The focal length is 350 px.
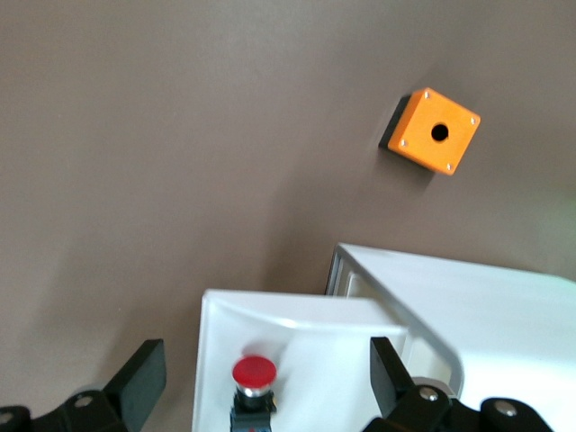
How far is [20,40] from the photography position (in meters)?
0.380

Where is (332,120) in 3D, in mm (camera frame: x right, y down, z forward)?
(53, -123, 438)

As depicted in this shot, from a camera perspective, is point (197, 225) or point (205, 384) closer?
point (205, 384)

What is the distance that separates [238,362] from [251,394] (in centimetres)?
2.9

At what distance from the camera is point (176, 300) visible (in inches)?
18.32

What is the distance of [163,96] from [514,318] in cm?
42.4

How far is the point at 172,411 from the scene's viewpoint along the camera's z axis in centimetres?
50.0

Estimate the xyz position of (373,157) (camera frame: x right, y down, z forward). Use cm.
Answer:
(10.8, -7.8, 45.5)

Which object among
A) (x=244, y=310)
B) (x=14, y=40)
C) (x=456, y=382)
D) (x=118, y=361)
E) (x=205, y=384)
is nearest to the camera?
(x=456, y=382)

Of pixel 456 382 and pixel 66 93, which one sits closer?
pixel 456 382

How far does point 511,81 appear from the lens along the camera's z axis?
0.456 m

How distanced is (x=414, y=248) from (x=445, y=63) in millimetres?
247

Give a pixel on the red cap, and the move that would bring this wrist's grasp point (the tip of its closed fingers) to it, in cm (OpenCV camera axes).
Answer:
(253,371), offset (-2.1, 7.3, 13.6)

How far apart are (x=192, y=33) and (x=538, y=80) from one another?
1.475ft

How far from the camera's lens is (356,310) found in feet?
0.974

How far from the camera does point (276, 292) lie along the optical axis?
0.480m

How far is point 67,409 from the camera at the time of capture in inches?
3.93

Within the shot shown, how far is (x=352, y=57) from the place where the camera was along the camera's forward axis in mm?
425
